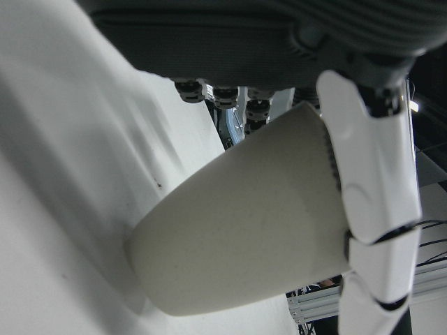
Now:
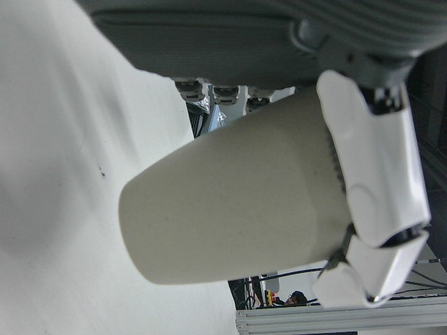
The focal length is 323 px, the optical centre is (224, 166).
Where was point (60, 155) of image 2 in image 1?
[121, 173]
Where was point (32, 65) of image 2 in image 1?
[77, 81]
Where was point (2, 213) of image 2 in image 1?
[88, 245]
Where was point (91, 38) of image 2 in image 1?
hidden
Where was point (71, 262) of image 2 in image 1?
hidden
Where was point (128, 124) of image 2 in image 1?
[167, 129]
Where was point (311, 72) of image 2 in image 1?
on the gripper
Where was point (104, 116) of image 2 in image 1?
[146, 125]
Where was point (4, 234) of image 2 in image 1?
[94, 268]
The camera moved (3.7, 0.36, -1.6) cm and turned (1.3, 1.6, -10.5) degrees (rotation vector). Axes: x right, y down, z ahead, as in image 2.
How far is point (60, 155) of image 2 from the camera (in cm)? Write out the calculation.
Match in image 1: (121, 173)
Lens distortion: small
Corrected for the turn = (121, 173) rotated by (-1.3, -1.6, 10.5) degrees = (111, 160)
Parallax in x = 111 - 60 = 51 px
Pixels from centre = 111 - 224 = -113 px
Depth = (focal length * move right - pixels from centre * move ahead) / parallax = (323 * 3.7 - (-113) * (-1.6)) / 51 = (1195.1 - 180.8) / 51 = 1014.3 / 51 = 19.9 cm
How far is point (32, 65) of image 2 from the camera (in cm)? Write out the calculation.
Match in image 1: (77, 81)
Lens distortion: small
Corrected for the turn = (77, 81) rotated by (-1.3, -1.6, 10.5) degrees = (85, 61)
Parallax in x = 85 - 32 = 53 px
Pixels from centre = 85 - 224 = -139 px
Depth = (focal length * move right - pixels from centre * move ahead) / parallax = (323 * 3.7 - (-139) * (-1.6)) / 53 = (1195.1 - 222.4) / 53 = 972.7 / 53 = 18.4 cm
